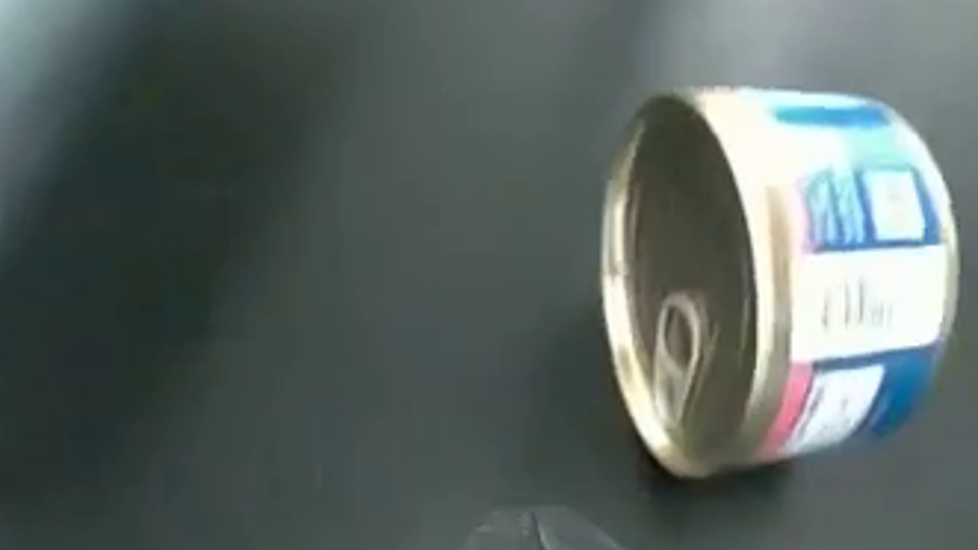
Before I do anything, I need to know how wide the tin is. (Unit: cm)
Answer: about 8.5 cm
Quick one: depth of the tin? (Unit: cm)
Answer: about 17.9 cm
